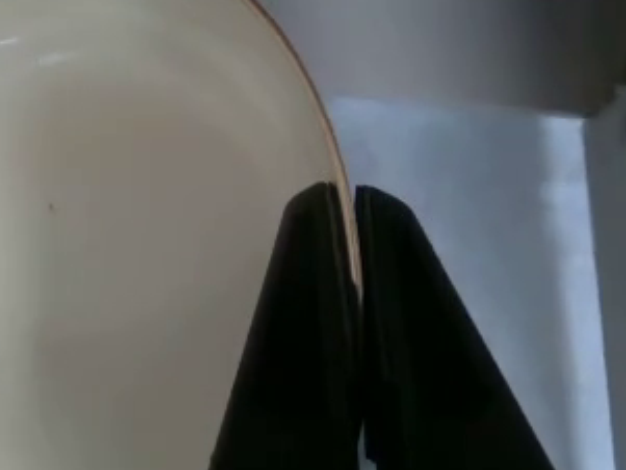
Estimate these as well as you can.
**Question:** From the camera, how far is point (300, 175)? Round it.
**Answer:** About 14cm

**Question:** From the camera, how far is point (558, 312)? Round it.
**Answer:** About 73cm

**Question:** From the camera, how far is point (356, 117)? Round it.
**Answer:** About 73cm

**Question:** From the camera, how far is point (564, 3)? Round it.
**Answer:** About 52cm

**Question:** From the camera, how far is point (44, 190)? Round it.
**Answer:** About 17cm

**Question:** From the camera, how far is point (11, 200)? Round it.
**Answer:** About 17cm

